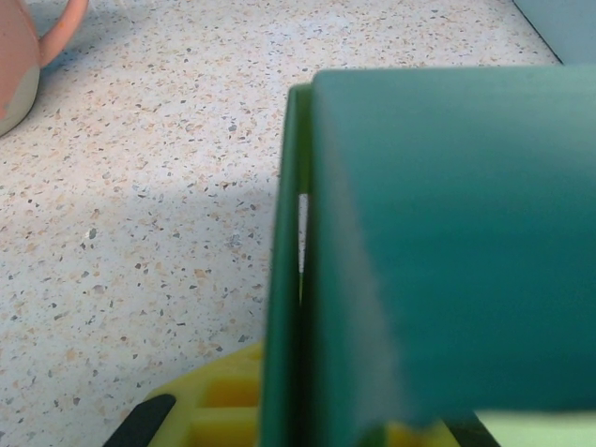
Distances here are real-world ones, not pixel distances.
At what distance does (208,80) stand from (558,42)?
208 millimetres

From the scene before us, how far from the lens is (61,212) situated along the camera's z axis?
16.7 centimetres

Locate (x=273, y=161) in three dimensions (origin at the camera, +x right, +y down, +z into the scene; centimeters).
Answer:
(-1.2, -3.0, 17.9)

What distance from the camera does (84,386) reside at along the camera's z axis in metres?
0.125

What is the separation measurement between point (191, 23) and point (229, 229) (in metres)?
0.179

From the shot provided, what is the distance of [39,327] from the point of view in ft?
0.450

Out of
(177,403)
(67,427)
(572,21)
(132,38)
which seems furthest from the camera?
(132,38)

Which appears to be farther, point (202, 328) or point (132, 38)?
point (132, 38)

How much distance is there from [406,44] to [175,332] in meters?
0.214

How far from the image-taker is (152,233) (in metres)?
0.159

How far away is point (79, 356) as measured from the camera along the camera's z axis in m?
0.130

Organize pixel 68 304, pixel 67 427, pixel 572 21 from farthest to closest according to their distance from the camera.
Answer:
pixel 572 21 → pixel 68 304 → pixel 67 427

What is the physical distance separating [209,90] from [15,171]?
109 mm

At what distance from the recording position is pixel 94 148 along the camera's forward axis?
0.190 meters

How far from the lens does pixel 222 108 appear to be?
203 millimetres

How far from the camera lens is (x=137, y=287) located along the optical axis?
145mm

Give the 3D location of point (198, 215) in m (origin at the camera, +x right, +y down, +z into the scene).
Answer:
(-0.044, -0.004, 0.163)

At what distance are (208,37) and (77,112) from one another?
0.323 feet

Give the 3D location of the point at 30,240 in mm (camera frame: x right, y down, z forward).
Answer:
(-118, 7, 160)

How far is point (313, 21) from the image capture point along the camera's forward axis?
0.822 ft

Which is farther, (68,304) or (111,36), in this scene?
(111,36)

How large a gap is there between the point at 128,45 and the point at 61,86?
0.052 meters

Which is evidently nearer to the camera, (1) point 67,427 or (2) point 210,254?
(1) point 67,427
